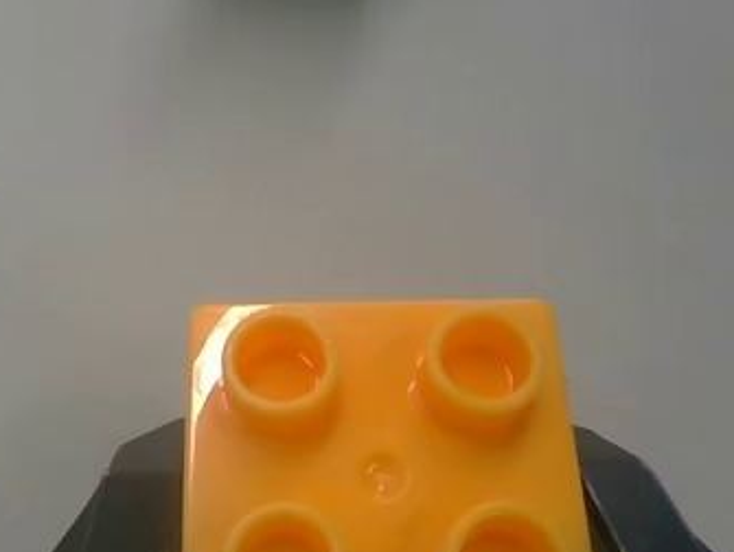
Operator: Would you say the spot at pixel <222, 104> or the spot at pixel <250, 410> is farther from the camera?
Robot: the spot at pixel <222, 104>
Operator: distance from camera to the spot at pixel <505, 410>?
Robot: 7.2 centimetres
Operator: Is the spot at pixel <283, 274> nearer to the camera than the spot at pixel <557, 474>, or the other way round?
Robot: the spot at pixel <557, 474>
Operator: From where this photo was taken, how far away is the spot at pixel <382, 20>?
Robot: 14.5 centimetres
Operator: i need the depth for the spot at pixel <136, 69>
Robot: 13.6 centimetres
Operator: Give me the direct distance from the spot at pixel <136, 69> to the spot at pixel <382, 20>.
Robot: 4.0 centimetres
